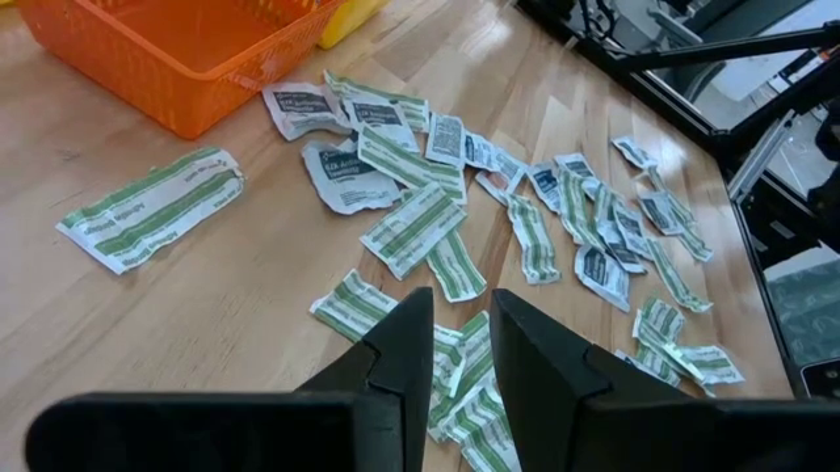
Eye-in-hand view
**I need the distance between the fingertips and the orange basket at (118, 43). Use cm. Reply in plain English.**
The fingertips are 19.6 cm from the orange basket.

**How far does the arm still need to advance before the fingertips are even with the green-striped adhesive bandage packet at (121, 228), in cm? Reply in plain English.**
8.5 cm or so.

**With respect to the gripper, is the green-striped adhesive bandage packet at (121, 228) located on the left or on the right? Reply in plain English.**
Left, judging by the image.

